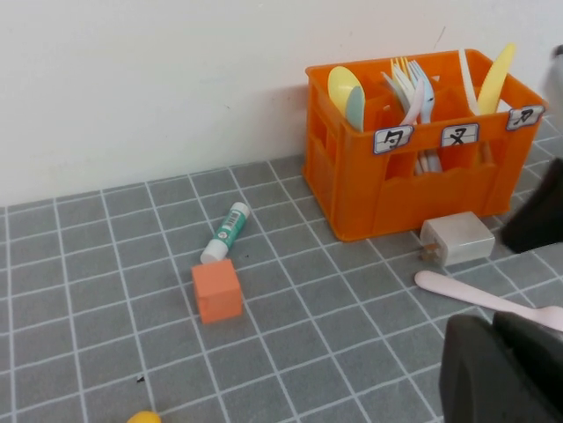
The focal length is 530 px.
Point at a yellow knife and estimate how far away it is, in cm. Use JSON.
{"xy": [489, 96], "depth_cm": 55.1}
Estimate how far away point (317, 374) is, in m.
0.435
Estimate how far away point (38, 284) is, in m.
0.504
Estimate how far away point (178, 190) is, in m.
0.620
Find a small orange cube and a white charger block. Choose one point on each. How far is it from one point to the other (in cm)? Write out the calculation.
Small orange cube: pixel (215, 281), depth ~ 46.2 cm
White charger block: pixel (460, 238), depth ~ 52.3 cm
Gap in the image plane ~ 23.5 cm
Depth gap = 52.3 - 46.2 = 6.1 cm
Distance = sqrt(gap in the image plane**2 + depth gap**2) = sqrt(23.5**2 + 6.1**2) = 24.3 cm
